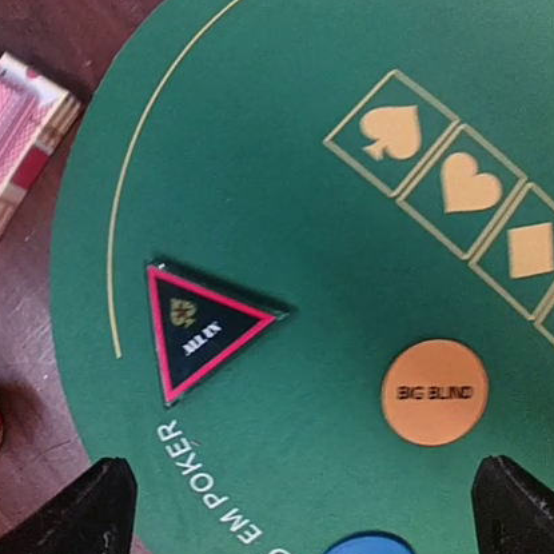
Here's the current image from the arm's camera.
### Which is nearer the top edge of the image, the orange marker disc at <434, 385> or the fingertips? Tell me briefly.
The orange marker disc at <434, 385> is nearer the top of the image than the fingertips.

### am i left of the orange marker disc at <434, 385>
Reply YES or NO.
YES

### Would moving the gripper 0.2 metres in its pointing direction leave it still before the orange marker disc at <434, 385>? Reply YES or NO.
NO

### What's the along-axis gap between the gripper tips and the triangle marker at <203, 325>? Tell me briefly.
Around 0.100 metres to go.

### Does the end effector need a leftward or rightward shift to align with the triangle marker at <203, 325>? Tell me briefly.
The triangle marker at <203, 325>? left.

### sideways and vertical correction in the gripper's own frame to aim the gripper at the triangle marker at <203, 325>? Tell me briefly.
Shift 0.043 metres to the left and 0.020 metres down.

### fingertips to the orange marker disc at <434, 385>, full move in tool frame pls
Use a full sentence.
Move 0.060 metres to the right, 0.046 metres down and 0.089 metres forward.

